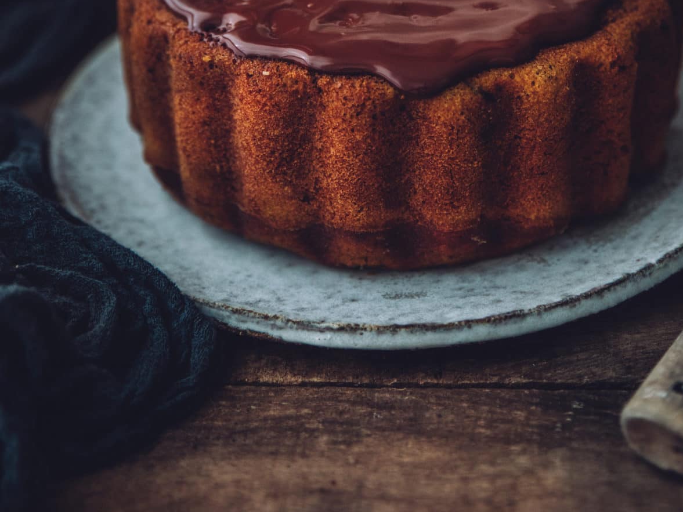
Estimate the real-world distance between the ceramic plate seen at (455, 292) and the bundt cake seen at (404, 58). roughly 85 mm
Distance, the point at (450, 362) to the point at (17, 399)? roughly 146 mm
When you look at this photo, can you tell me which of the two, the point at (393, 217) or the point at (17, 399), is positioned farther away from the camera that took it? the point at (393, 217)
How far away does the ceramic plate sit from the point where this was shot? roughly 550 mm
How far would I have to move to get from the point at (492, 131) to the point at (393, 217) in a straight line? roughly 48 mm
